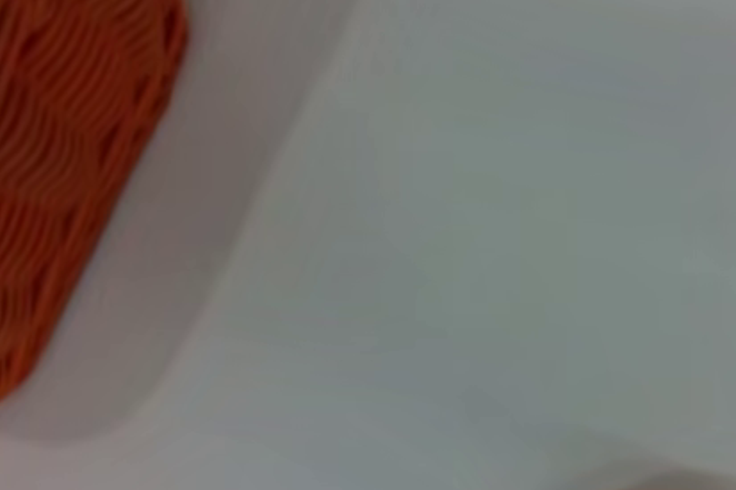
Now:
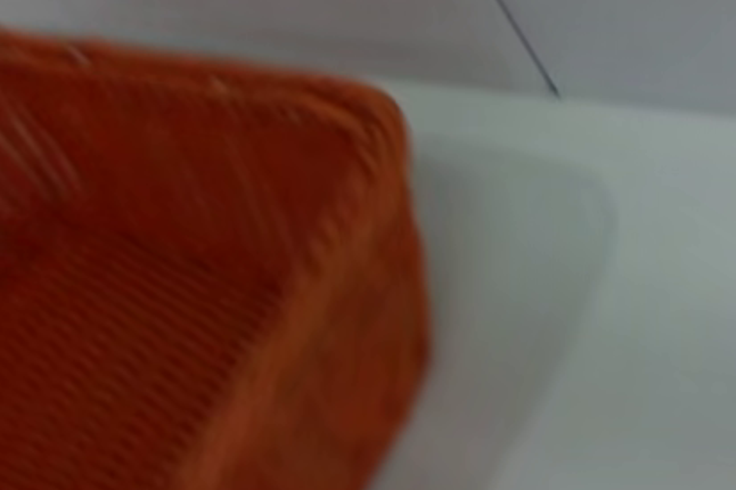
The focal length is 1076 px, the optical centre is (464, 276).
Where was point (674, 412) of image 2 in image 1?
[473, 93]
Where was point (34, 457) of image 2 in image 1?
out of view
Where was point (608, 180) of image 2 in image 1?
out of view
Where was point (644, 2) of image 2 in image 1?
out of view
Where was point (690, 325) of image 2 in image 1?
out of view
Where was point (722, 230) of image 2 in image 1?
out of view
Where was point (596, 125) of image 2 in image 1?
out of view
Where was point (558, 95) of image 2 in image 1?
out of view
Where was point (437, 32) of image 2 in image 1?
out of view
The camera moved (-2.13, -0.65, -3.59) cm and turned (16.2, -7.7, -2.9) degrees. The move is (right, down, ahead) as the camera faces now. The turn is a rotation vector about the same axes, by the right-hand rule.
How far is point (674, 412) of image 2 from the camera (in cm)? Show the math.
Match in image 1: (473, 93)
Lens distortion: small
Corrected for the turn = (473, 93) rotated by (-16.2, 7.7, 2.9) degrees = (620, 404)
Shift in x = 620 - 674 = -54 px
Pixels from centre = 620 - 464 = 156 px
Depth = (focal length * move right - pixels from centre * move ahead) / shift = (1076 * (-2.13) - 156 * (-3.59)) / (-54) = (-2291.88 - (-560.04)) / (-54) = -1731.84 / (-54) = 32.1 cm
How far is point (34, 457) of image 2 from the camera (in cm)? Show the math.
Match in image 1: out of view, so can't triangulate
Estimated depth ≈ 43.4 cm
